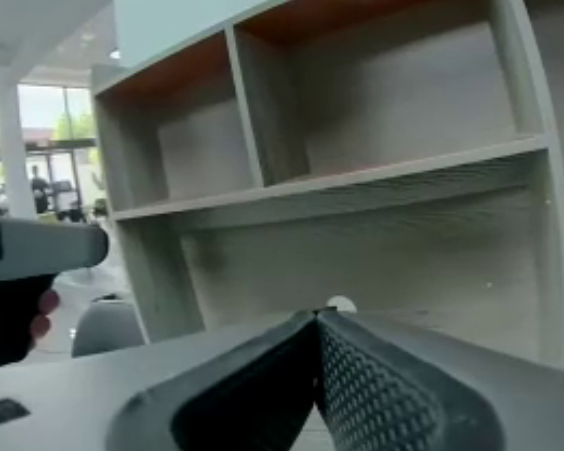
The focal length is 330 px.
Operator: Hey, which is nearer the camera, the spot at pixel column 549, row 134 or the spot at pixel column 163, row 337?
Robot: The spot at pixel column 549, row 134.
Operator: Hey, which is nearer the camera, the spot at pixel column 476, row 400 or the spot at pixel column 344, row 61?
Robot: The spot at pixel column 476, row 400.
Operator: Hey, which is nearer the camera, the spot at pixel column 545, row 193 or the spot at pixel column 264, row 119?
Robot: The spot at pixel column 545, row 193.
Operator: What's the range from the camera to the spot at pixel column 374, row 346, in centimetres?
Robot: 8.7cm.
